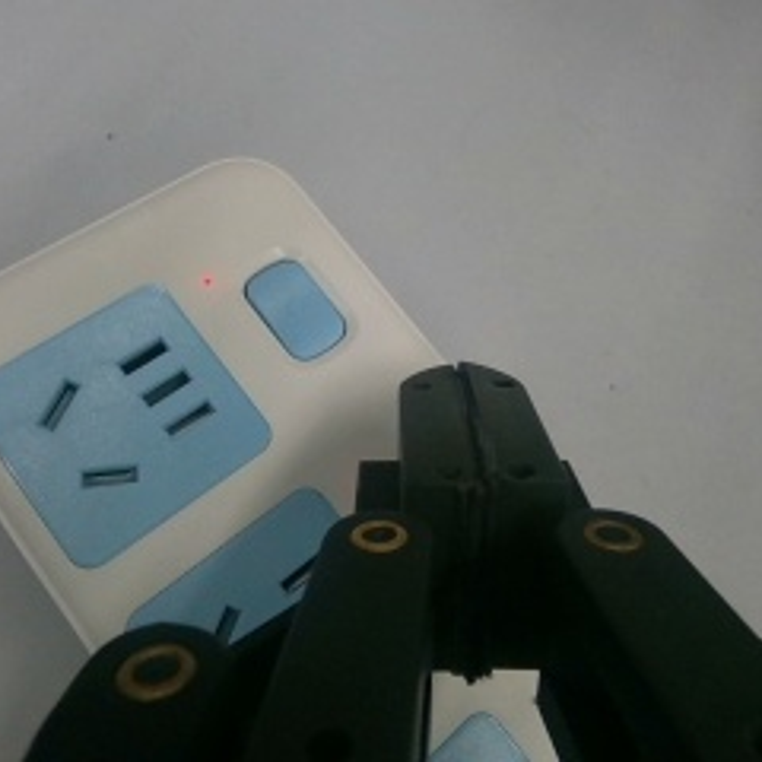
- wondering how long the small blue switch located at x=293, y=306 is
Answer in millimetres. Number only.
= 18
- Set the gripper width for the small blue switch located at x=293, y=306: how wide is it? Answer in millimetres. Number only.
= 12
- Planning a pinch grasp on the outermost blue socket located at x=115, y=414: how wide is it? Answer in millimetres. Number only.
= 34
